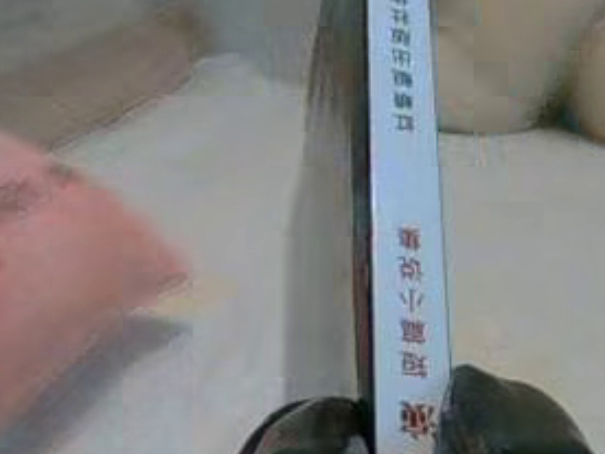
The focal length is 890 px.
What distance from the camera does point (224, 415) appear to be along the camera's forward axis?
0.444m

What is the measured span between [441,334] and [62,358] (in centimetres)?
29.3

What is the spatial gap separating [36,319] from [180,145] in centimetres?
55.3

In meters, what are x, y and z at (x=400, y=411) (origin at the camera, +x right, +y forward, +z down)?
(0.010, 0.094, 0.020)

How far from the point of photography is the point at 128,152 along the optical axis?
0.847m

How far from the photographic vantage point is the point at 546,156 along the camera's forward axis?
1011mm

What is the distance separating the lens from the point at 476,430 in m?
0.079

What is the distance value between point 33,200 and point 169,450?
128 mm

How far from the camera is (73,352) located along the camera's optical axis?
380 mm

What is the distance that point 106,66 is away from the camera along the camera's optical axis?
1.013 m

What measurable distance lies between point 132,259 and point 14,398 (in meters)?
0.122

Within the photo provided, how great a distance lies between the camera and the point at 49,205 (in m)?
0.398

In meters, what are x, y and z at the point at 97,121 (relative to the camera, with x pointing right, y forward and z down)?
(-0.206, 0.928, -0.103)

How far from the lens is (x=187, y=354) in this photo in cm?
49.6

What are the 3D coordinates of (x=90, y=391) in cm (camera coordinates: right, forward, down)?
(-10.6, 44.6, 8.3)

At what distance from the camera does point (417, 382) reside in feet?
0.315
